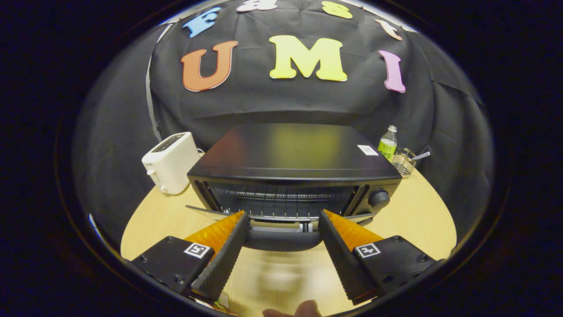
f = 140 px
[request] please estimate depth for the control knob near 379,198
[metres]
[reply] 0.165
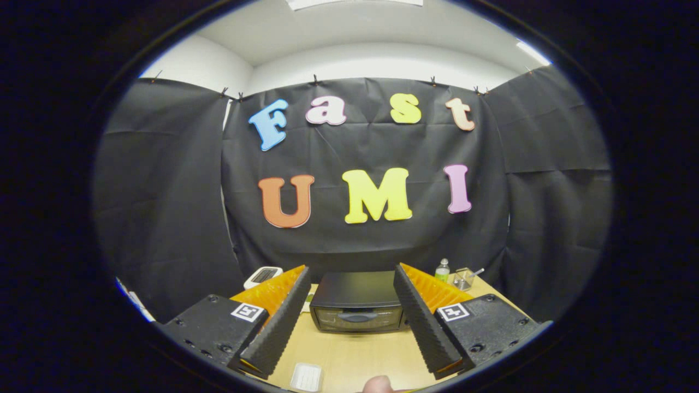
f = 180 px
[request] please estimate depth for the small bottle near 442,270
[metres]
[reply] 0.592
